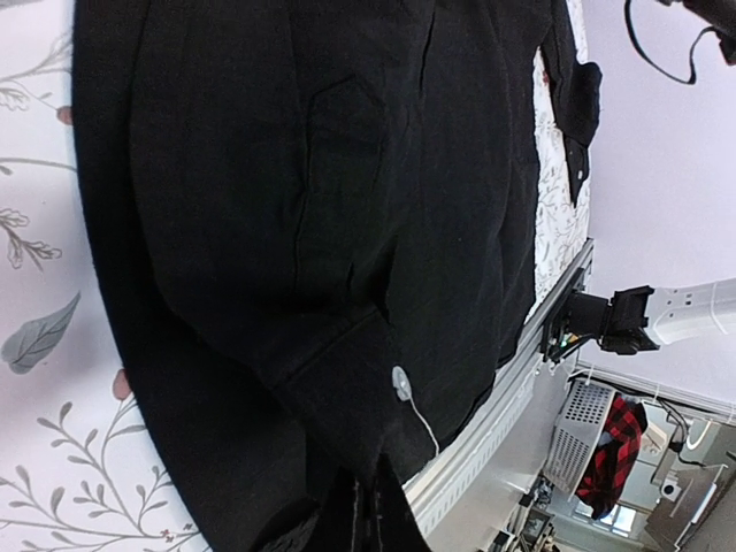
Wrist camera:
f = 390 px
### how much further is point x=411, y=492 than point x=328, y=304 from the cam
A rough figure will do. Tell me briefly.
Estimated 11 cm.

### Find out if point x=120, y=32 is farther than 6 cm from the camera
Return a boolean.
True

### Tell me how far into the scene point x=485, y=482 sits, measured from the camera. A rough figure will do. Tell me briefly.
It's about 43 cm away.

